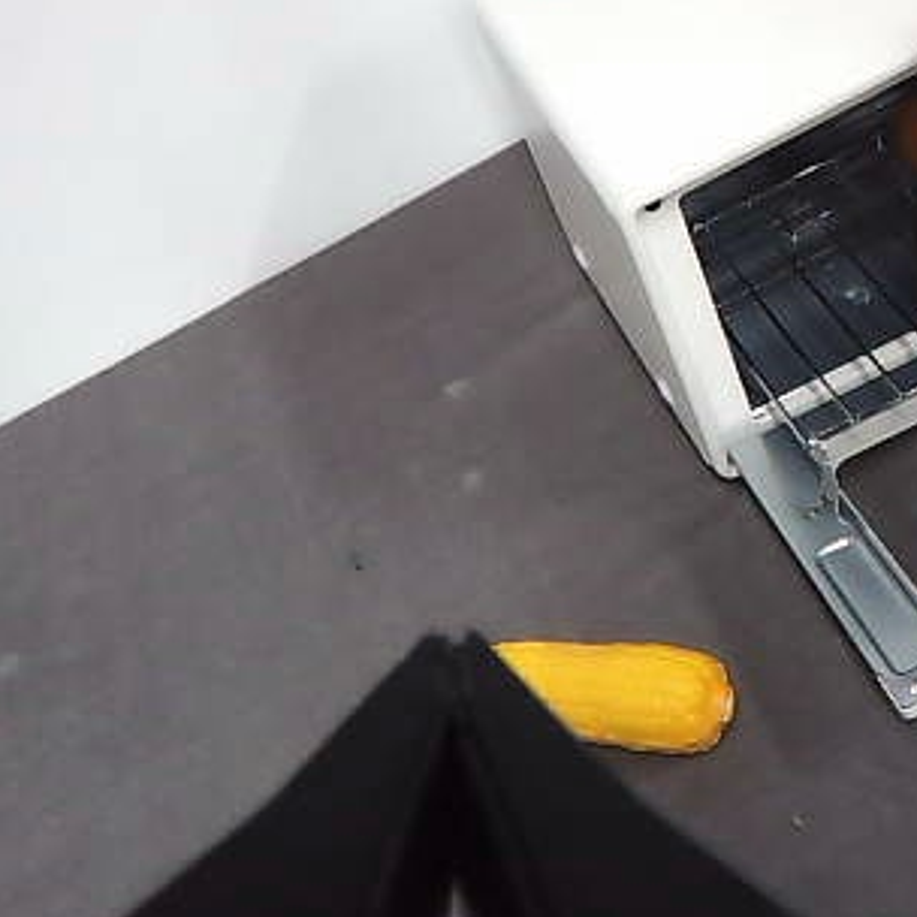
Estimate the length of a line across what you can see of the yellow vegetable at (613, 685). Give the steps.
Actual size ≈ 4.3 cm
Edge pixels: (612, 745), (614, 642)
Size in pixels = √((614 − 612)² + (745 − 642)²) = 103 px
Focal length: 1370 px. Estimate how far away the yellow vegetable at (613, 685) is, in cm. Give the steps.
Depth = focal length × actual size / size in pixels = 1370 × 4.3 / 103 = 57.2 cm
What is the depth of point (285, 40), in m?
0.84
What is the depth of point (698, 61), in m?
0.56
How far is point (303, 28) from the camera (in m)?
0.84
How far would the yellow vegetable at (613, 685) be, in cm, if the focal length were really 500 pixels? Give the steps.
Depth = focal length × actual size / size in pixels = 500 × 4.3 / 103 = 20.9 cm
